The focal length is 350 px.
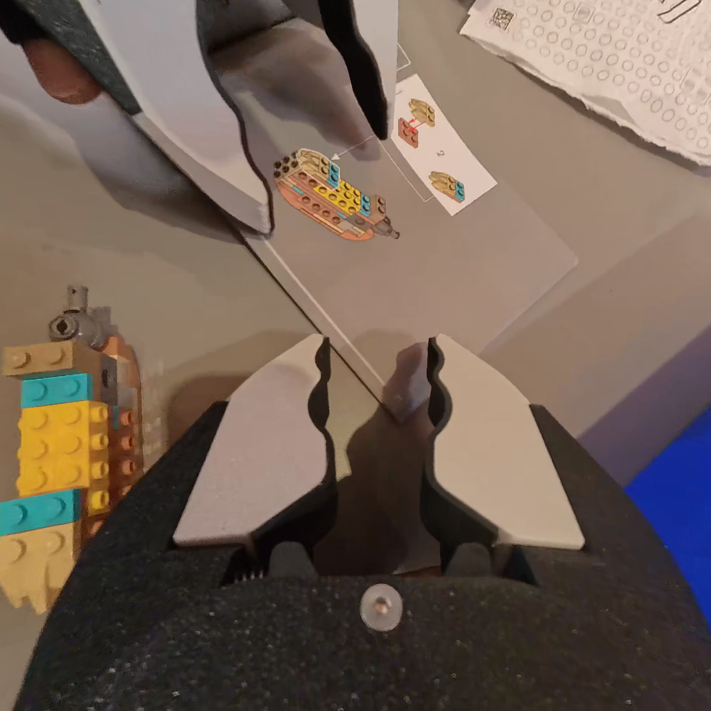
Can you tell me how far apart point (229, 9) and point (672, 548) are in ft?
0.87

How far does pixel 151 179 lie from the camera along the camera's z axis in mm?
163

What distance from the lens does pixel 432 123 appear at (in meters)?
0.18

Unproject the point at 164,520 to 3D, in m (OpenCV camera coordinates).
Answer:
(-0.034, 0.030, 0.066)

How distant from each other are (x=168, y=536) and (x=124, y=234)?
0.451 feet

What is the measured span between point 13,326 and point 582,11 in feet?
1.05

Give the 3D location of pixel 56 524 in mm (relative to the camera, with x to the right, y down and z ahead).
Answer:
(-74, 42, 93)

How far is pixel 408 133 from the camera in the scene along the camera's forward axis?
17.8 centimetres

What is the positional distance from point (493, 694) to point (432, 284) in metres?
0.14

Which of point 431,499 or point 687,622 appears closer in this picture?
point 687,622

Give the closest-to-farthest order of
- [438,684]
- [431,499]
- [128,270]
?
1. [438,684]
2. [431,499]
3. [128,270]

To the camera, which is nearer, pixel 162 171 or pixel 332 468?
pixel 332 468

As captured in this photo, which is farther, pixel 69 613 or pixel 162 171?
pixel 162 171

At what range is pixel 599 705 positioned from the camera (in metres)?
0.04

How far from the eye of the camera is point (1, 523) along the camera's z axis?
0.09 meters

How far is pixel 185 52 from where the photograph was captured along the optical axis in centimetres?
9.7

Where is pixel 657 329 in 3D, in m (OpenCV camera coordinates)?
(0.156, -0.013, 0.169)

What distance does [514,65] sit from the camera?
20.4cm

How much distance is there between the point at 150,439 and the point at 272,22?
0.666 ft

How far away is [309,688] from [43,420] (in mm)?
103

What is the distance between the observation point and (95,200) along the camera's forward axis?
15.8 centimetres

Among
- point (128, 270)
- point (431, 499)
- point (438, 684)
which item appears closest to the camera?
point (438, 684)

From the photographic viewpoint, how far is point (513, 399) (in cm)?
9.2
